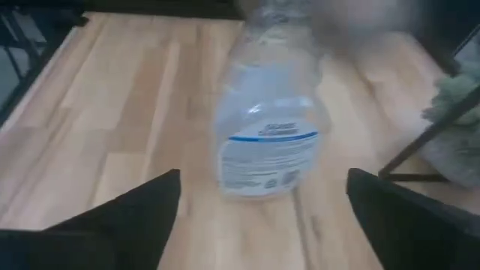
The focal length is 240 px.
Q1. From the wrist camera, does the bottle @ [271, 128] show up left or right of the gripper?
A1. Right for the bottle @ [271, 128].

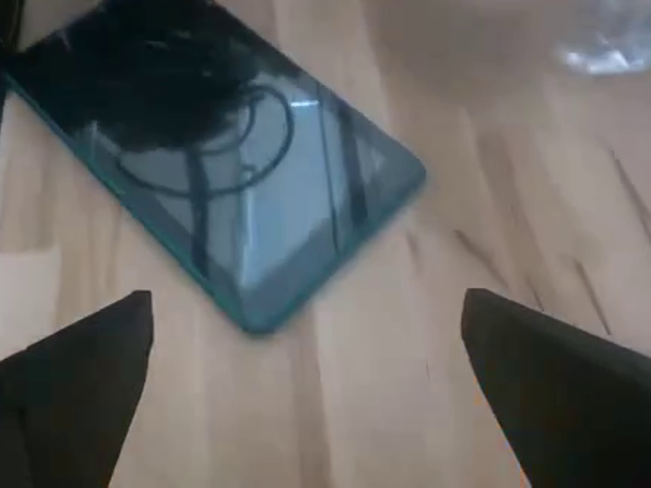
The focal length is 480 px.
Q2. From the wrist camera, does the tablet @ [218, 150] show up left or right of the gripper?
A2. Left for the tablet @ [218, 150].

